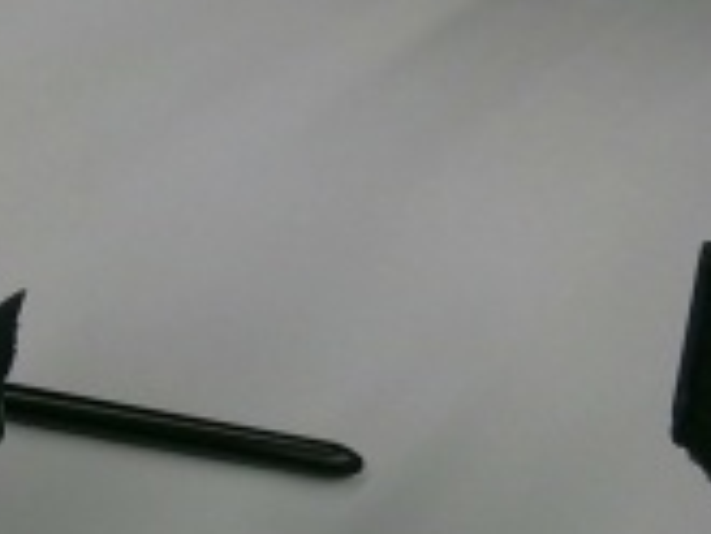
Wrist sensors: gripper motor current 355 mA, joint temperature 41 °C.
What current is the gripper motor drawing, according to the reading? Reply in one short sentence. The gripper motor is drawing 355 mA.
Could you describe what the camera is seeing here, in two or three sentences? A slim, glossy black rod with a rounded end lies on a plain pale grey surface, coming in from the left side near the bottom. Dark shapes, probably the gripper's fingers, poke in at the left and right edges. The rest of the view is empty and slightly blurry.
depth check: the point at (40, 428) vs the point at (631, 187), which is farther The point at (631, 187)
How far is it from the point at (109, 355) over to the point at (40, 428)? Round it. 2 centimeters
I'm checking: the point seen at (58, 411) further than 50 centimeters from the camera? Yes or no? No
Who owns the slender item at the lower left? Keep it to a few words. Can't tell from the photo.
Tell me the distance from the viewpoint to the point at (66, 419). Round it. 20 centimeters
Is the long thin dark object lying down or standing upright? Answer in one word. Lying
